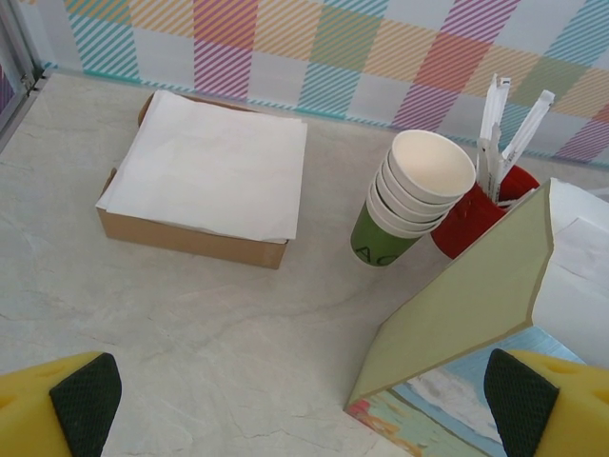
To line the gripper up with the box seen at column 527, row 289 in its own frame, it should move 0.113m to the right and 0.035m down.
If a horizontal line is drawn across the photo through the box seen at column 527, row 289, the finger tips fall below it.
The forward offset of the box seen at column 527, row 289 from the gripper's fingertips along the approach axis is 0.084m.
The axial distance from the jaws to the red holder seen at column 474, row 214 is 0.351m.
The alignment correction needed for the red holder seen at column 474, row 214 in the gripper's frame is 0.216m to the right and 0.112m down.
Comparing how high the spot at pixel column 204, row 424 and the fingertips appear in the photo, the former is lower.
